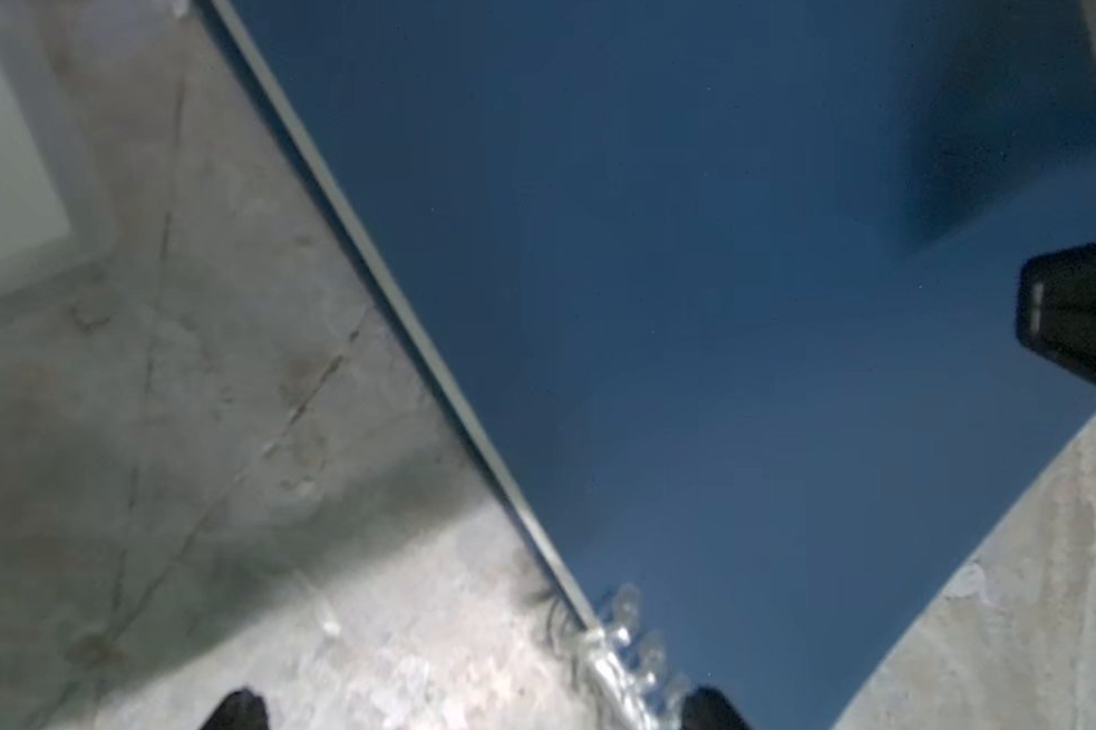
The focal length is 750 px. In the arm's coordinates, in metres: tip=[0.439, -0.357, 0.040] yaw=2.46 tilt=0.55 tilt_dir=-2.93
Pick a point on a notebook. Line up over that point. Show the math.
Notebook: at (637, 2)
Spot straight below the gripper: (410, 615)
Error right in the image ~ 0.037 m
Error up in the image ~ 0.093 m
Image right, in the arm's axes = (cos(yaw), sin(yaw)) = (cos(2.46), sin(2.46)) = (-0.777, 0.630)
Image up, in the arm's axes = (-sin(yaw), cos(yaw)) = (-0.630, -0.777)
Move = error right * image right + error up * image up = 0.037 * (-0.777, 0.630) + 0.093 * (-0.630, -0.777) = (-0.087, -0.049) m
Goal = tip + move = (0.439, -0.357) + (-0.087, -0.049) = (0.352, -0.406) m
Distance to move = sqrt((-0.087)**2 + (-0.049)**2) = 0.100 m
Lined up before the move (within 0.02 m)? 0.100 >= 0.02, so no
